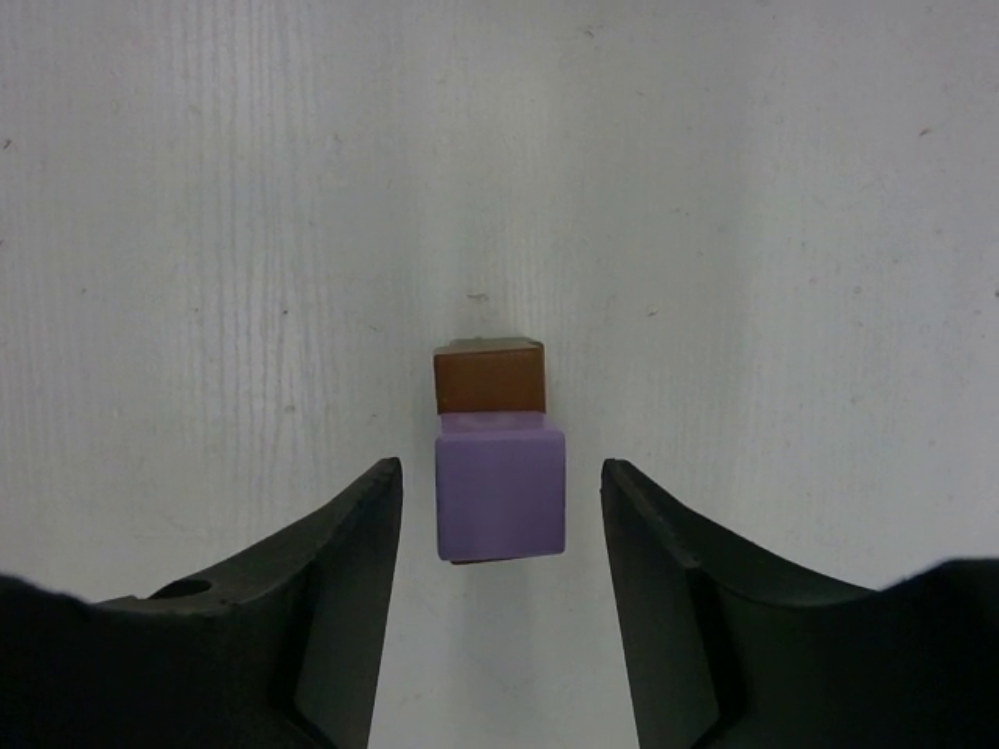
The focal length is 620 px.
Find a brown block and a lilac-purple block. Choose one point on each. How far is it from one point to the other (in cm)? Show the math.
Brown block: at (479, 373), depth ≈ 16.9 cm
Lilac-purple block: at (501, 461), depth ≈ 14.6 cm
Difference in the image plane ≈ 2.2 cm
Depth difference = 16.9 - 14.6 = 2.3 cm
Total distance = √(difference in the image plane² + depth difference²) = √(2.2² + 2.3²) = 3.2 cm
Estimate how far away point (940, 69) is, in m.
0.230
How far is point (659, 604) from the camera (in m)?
0.095
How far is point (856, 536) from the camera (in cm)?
25.3
